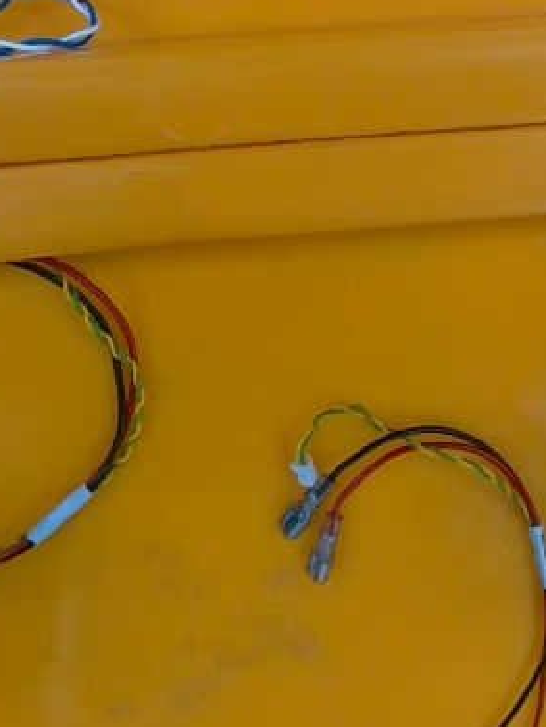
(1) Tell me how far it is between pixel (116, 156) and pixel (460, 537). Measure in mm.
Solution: approximately 156 millimeters
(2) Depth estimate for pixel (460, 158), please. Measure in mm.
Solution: approximately 127 millimeters
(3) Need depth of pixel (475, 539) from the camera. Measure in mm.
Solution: approximately 227 millimeters
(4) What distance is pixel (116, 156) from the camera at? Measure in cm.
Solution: approximately 13 centimeters
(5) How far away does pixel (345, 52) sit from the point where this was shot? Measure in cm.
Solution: approximately 12 centimeters
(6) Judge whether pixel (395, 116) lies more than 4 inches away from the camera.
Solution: yes
